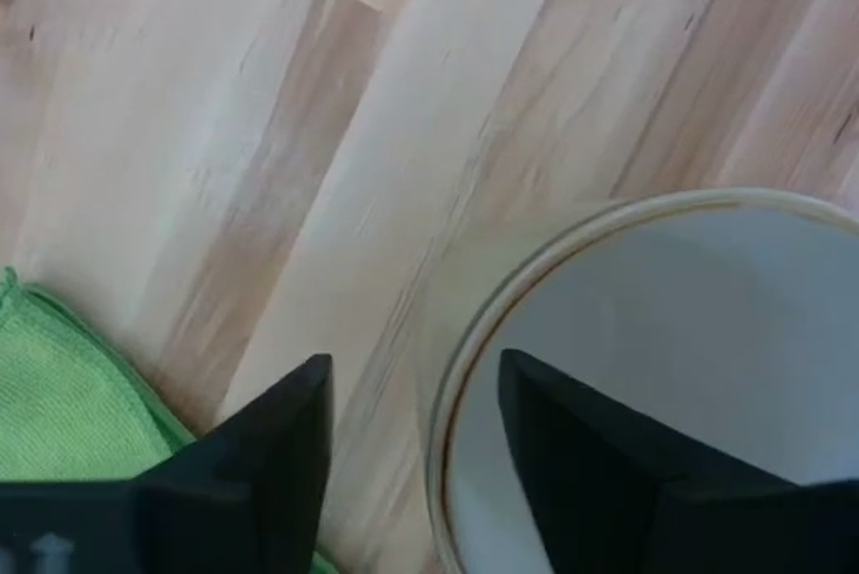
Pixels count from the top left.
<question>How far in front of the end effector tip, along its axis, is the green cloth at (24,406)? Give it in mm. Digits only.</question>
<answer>67</answer>
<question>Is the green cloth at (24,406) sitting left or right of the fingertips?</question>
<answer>left</answer>
